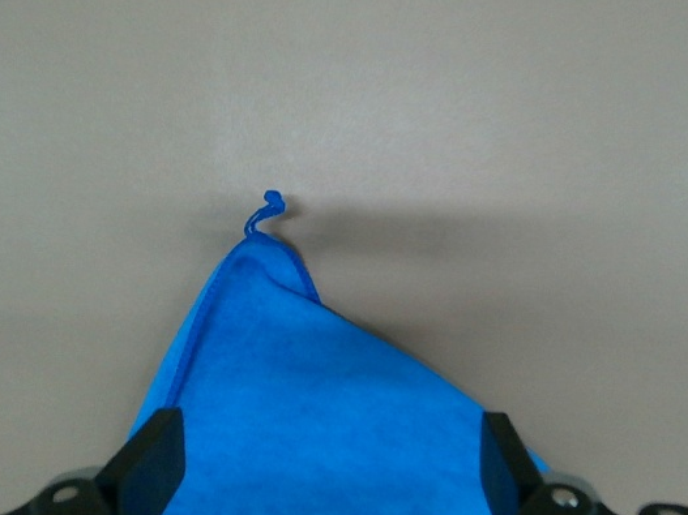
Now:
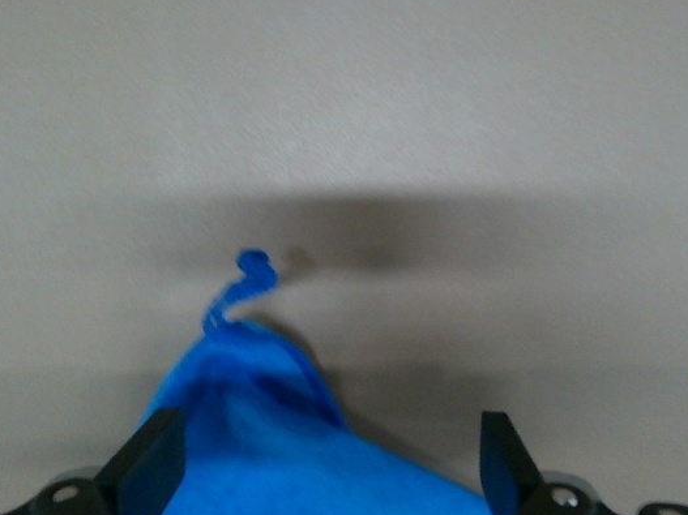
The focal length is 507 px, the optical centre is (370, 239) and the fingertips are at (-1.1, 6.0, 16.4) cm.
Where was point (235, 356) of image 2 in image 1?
[257, 255]
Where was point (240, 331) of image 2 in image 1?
[264, 238]
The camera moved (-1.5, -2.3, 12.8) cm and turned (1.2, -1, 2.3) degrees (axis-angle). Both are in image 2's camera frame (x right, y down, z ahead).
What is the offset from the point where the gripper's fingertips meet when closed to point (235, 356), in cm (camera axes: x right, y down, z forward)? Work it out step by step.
Same point in image 1: (257, 255)
Lens distortion: small
Without the rotation = (257, 255) rotated by (-1.2, 1, -2.3) degrees = (267, 270)
Parallax in y = 270 - 356 = -86 px
Pixels from centre = 270 - 239 = 31 px
Depth = (focal length * move down - pixels from centre * move ahead) / parallax = (507 * (-2.3) - 31 * 12.8) / (-86) = (-1166.1 - 396.8) / (-86) = -1562.9 / (-86) = 18.2 cm
Right of the camera = (x - centre x) * depth / focal length = (235 - 370) * 18.2 / 507 = -4.8 cm
Down from the camera = (y - centre y) * depth / focal length = (356 - 239) * 18.2 / 507 = 4.2 cm
From the fingertips = (right, down, depth) - fingertips = (-4.8, 4.2, 18.2) - (-1.1, 6.0, 16.4) = (-3.7, -1.8, 1.8) cm
If I closed now, would that point be between the fingertips? no
